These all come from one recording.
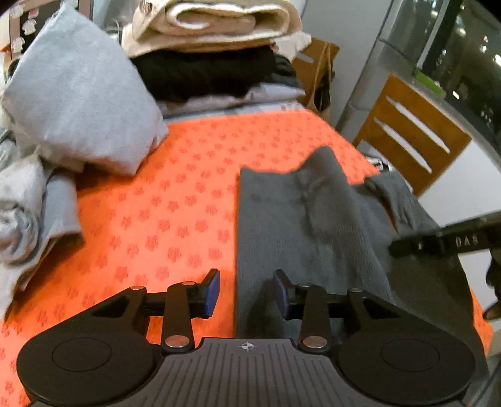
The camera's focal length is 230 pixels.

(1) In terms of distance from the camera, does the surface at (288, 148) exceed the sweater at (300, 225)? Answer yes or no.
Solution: Yes
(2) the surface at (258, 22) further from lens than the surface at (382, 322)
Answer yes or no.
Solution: Yes
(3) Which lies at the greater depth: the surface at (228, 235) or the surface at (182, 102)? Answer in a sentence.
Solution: The surface at (182, 102) lies farther out.
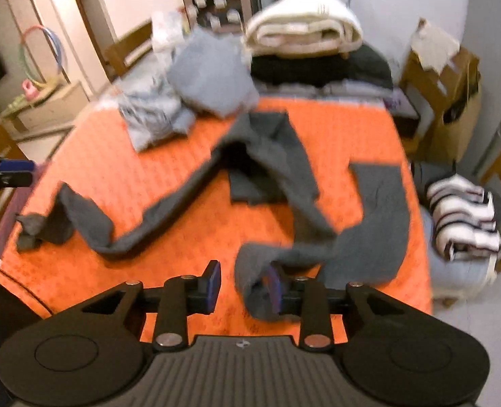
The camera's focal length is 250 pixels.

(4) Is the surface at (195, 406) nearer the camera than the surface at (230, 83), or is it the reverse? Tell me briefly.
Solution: Should be the surface at (195, 406).
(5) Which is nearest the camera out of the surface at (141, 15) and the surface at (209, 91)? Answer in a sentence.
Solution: The surface at (209, 91) is in front.
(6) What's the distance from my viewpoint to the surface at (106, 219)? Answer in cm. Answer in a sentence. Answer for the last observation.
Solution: The depth is 34.8 cm.
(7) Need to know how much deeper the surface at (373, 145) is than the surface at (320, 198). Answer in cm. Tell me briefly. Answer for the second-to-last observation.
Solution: Estimated 64.3 cm.
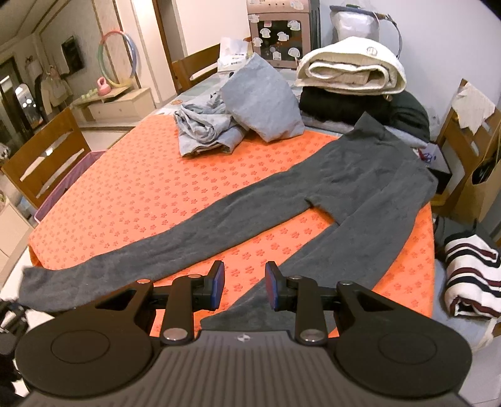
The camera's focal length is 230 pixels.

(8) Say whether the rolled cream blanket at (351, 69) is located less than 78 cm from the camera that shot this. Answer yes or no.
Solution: Yes
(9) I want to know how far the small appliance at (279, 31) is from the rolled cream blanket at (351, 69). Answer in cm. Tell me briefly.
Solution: approx 61.2 cm
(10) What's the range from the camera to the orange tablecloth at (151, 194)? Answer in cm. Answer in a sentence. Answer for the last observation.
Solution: It's about 42.5 cm away.
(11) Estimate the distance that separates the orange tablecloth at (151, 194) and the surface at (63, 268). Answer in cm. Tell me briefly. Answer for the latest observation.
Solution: About 22.9 cm.
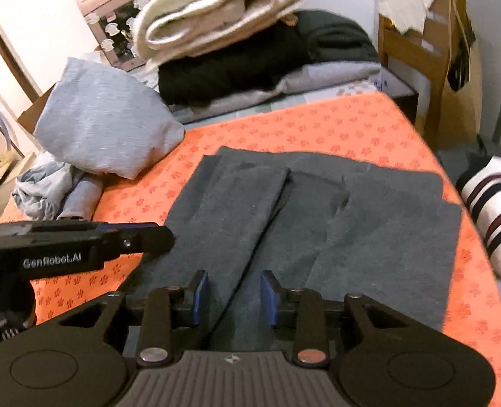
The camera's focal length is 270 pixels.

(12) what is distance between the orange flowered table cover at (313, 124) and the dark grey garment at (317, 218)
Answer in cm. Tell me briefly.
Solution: Best guess: 14.4 cm.
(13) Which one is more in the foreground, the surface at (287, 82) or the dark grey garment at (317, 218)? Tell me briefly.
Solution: The dark grey garment at (317, 218), I think.
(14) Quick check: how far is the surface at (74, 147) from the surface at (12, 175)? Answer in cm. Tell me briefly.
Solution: Estimated: 282.6 cm.
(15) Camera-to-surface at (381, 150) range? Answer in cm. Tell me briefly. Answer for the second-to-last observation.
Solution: Looks like 40.7 cm.
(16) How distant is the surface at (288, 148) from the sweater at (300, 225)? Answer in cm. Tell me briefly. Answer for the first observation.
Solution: Estimated: 13.4 cm.
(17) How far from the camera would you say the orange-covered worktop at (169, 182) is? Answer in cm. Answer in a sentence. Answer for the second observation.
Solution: That's 40.3 cm.
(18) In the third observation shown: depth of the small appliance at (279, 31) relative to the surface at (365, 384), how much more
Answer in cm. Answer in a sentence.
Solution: The gap is 71.6 cm.
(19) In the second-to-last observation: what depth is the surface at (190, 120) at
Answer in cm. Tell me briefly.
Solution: Approximately 48.0 cm.
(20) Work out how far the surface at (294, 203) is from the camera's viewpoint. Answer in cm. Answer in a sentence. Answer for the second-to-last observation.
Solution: It's roughly 35.6 cm from the lens.
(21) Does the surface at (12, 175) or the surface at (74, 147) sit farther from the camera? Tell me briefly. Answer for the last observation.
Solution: Farther: the surface at (12, 175)
